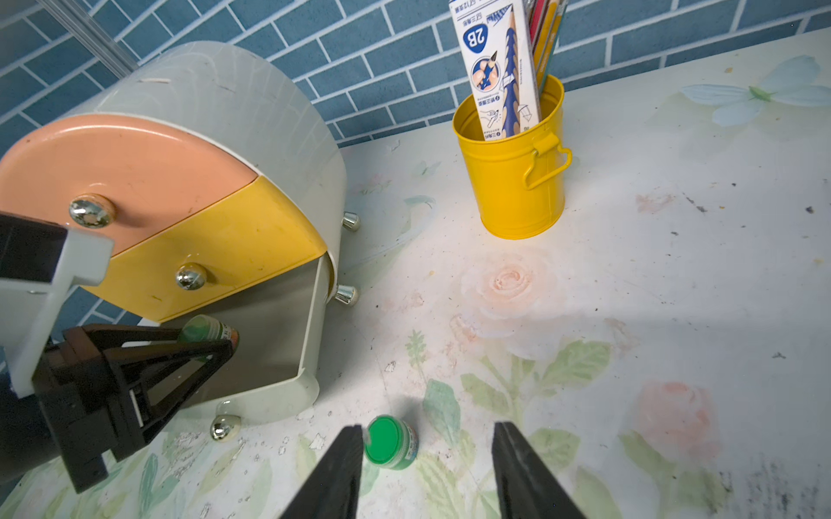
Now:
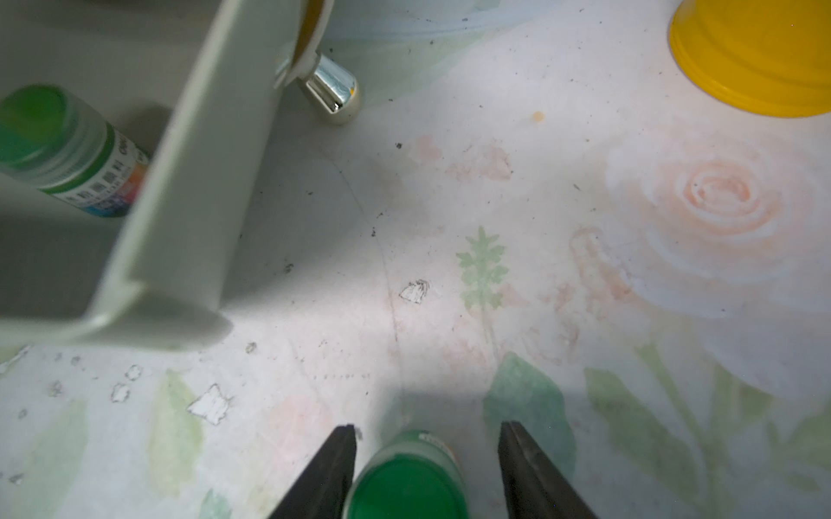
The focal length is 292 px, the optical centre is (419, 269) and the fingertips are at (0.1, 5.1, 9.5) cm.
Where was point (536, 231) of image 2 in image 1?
[435, 323]
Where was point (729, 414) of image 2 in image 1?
[519, 374]
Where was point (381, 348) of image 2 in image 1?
[380, 395]
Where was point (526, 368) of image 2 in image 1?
[437, 383]
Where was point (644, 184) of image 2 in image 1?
[477, 287]
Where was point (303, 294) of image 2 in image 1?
[347, 384]
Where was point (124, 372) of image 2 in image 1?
[282, 441]
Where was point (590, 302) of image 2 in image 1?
[460, 346]
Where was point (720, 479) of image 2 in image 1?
[517, 402]
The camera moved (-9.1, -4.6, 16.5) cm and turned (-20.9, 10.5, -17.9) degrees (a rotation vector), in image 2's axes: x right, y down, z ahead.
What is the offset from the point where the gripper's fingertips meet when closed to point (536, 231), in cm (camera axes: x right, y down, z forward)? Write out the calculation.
In image 1: (435, 323)
Lens distortion: small
Without the rotation = (435, 323) rotated by (20.9, -10.5, 17.9) degrees = (381, 211)
Shift in x = 381 - 536 = -155 px
Pixels from centre = 381 - 419 = -38 px
Depth = (focal length * move right - pixels from centre * move ahead) / shift = (292 * (-9.1) - (-38) * 16.5) / (-155) = (-2657.2 - (-627)) / (-155) = -2030.2 / (-155) = 13.1 cm
Right of the camera = (x - centre x) * depth / focal length = (536 - 419) * 13.1 / 292 = 5.2 cm
Down from the camera = (y - centre y) * depth / focal length = (231 - 269) * 13.1 / 292 = -1.7 cm
From the fingertips = (right, down, depth) - fingertips = (5.2, -1.7, 13.1) - (0.1, 5.1, 9.5) = (5.1, -6.8, 3.6) cm
Between the fingers? no
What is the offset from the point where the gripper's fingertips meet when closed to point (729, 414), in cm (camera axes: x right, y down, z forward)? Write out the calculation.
In image 1: (519, 374)
Lens distortion: small
Without the rotation = (519, 374) rotated by (20.9, -10.5, 17.9) degrees = (440, 278)
Shift in x = 440 - 729 = -289 px
Pixels from centre = 440 - 419 = 21 px
Depth = (focal length * move right - pixels from centre * move ahead) / shift = (292 * (-9.1) - 21 * 16.5) / (-289) = (-2657.2 - 346.5) / (-289) = -3003.7 / (-289) = 10.4 cm
Right of the camera ~ 11.1 cm
Down from the camera ~ 4.9 cm
From the fingertips = (right, down, depth) - fingertips = (11.1, 4.9, 10.4) - (0.1, 5.1, 9.5) = (11.0, -0.2, 0.9) cm
Between the fingers? no
